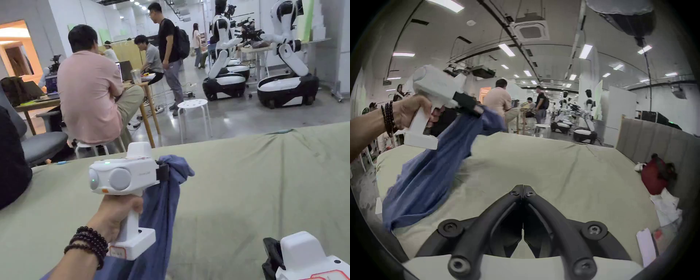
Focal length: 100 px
The spot at (611, 186) is at a depth of 0.33 m.
When the spot at (560, 137) and the spot at (456, 90) are compared by distance to the camera, the closer is the spot at (456, 90).
Comparing the spot at (533, 66) with the spot at (613, 143), the object at greater depth is the spot at (533, 66).
Ranking the spot at (440, 101) and the spot at (457, 62) by depth, the farther comes out as the spot at (457, 62).
The direct distance between the spot at (611, 186) and the spot at (440, 101) works out to 0.70 m.
From the spot at (560, 137) to the spot at (533, 66) it is 5.91 m.
